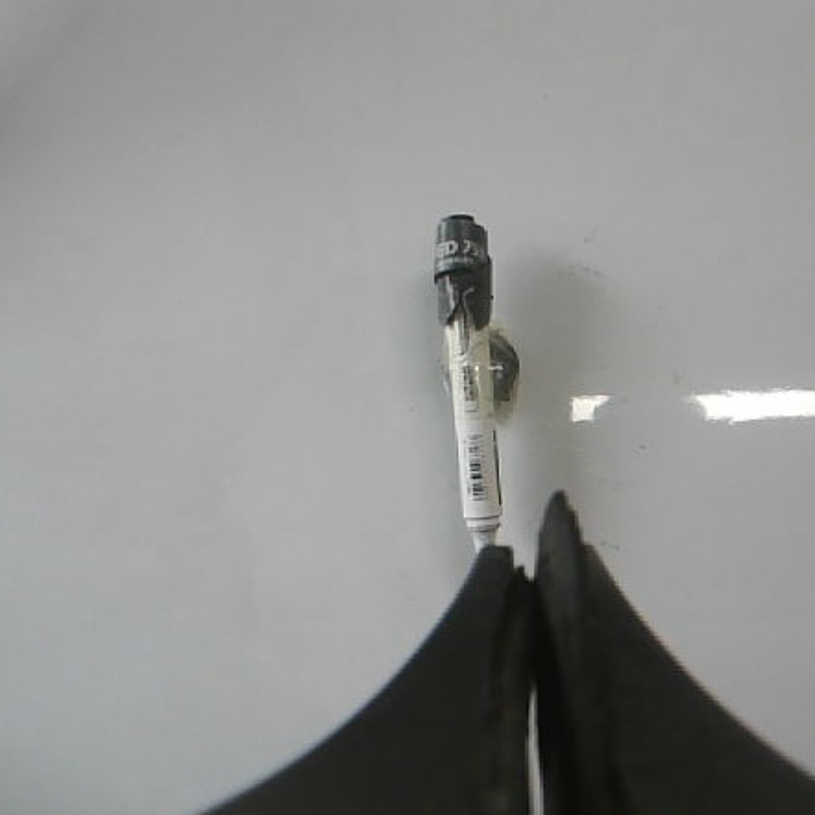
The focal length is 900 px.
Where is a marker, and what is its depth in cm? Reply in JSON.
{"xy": [459, 259], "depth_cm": 29.3}
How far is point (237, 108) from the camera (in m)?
0.364
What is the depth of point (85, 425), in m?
0.349
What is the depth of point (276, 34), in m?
0.368
